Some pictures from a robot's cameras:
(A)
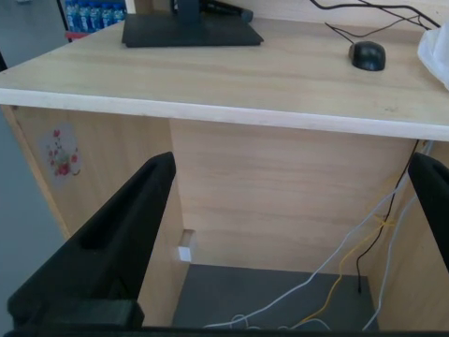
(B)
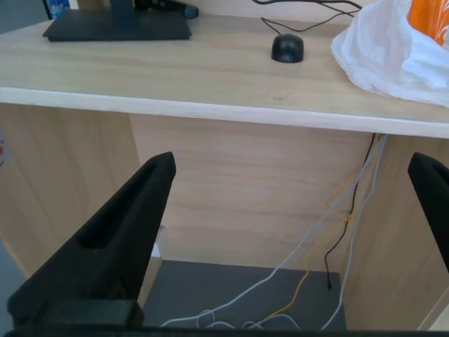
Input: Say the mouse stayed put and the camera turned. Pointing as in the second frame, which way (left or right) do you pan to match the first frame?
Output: left
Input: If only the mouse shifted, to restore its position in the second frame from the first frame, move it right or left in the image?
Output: left
